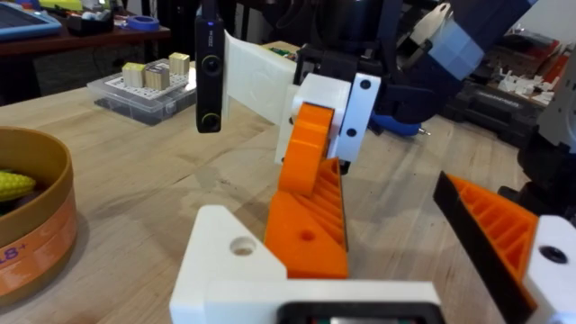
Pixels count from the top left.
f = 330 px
### How far away does the orange ribbed wedge seen at (306, 229) sit from the point where this was shot? Write "None" for anything that's not in the picture.
About 10.1 cm from the camera.

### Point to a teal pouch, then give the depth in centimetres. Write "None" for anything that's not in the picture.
None

### What's the camera depth reading for the surface at (466, 65)?
That's 29.8 cm.

